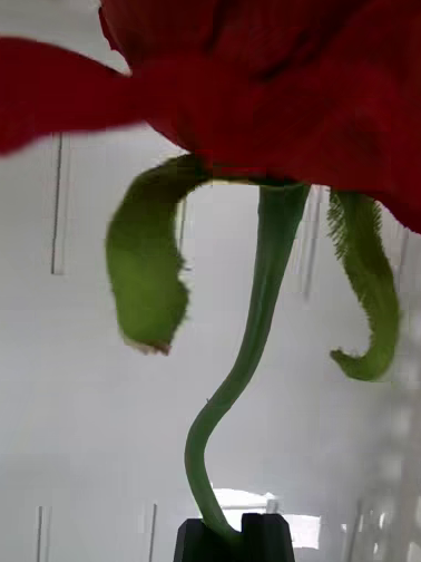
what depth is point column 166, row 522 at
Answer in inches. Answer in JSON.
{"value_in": 7.9}
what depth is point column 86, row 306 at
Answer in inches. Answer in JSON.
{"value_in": 7.5}
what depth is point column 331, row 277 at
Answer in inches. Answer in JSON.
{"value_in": 8.2}
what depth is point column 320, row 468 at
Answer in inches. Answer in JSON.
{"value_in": 8.3}
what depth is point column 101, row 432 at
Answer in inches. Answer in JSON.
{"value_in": 7.6}
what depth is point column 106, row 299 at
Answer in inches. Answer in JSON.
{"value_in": 7.6}
